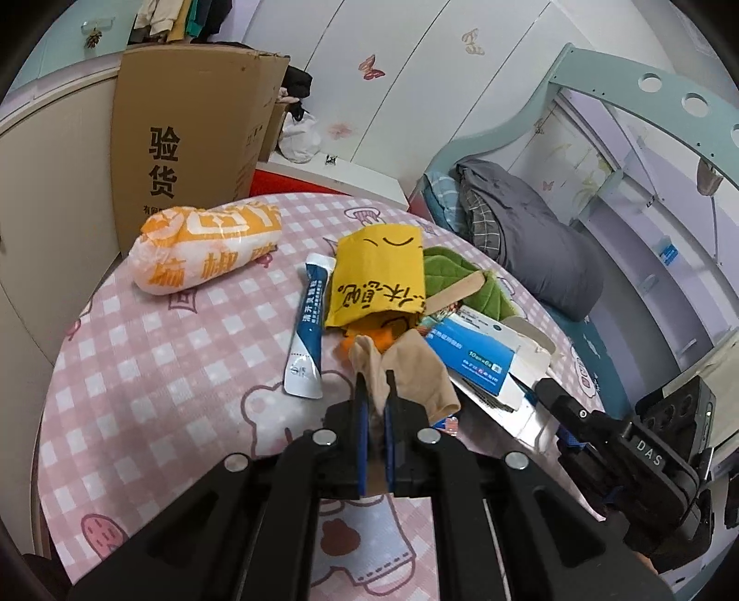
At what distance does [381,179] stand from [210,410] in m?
1.355

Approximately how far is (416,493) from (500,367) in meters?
0.117

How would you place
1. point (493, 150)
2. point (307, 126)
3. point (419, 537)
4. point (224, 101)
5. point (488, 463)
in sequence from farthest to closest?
point (493, 150)
point (307, 126)
point (224, 101)
point (419, 537)
point (488, 463)

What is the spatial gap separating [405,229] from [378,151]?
1.284 m

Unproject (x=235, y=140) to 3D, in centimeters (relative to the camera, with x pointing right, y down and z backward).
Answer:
(-33.9, -41.9, -55.7)

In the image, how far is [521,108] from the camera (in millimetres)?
1054

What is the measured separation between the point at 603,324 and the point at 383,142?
5.438ft

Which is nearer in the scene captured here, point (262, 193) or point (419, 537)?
point (419, 537)

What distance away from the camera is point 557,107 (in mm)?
1001

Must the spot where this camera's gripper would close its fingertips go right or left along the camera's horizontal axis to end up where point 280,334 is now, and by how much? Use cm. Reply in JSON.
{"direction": "left", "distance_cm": 5.6}

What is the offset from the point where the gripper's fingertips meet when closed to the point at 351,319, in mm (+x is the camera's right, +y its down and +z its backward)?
(-12, -28, -38)

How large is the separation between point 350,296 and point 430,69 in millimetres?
1358

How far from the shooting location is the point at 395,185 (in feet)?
4.304

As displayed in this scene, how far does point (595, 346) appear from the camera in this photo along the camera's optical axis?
118.7cm

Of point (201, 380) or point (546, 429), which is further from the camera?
point (546, 429)

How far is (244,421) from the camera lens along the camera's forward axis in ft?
0.412

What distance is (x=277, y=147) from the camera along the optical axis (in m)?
1.047

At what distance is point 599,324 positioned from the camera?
1355 millimetres

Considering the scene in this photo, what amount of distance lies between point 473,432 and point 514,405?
4.1cm

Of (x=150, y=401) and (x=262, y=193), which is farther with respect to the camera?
(x=262, y=193)

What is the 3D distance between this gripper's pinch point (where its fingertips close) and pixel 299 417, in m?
0.046

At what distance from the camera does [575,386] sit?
286 millimetres

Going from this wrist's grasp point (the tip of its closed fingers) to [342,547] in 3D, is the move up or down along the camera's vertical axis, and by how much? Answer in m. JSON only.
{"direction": "down", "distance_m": 0.081}

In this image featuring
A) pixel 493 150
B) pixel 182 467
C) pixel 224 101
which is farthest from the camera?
pixel 493 150

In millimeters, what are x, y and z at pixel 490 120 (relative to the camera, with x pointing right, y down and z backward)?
(605, -961, -1130)

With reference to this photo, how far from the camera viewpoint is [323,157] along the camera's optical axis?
1.193m

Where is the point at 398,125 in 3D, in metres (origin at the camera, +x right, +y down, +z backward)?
(0.130, -0.885, -1.161)
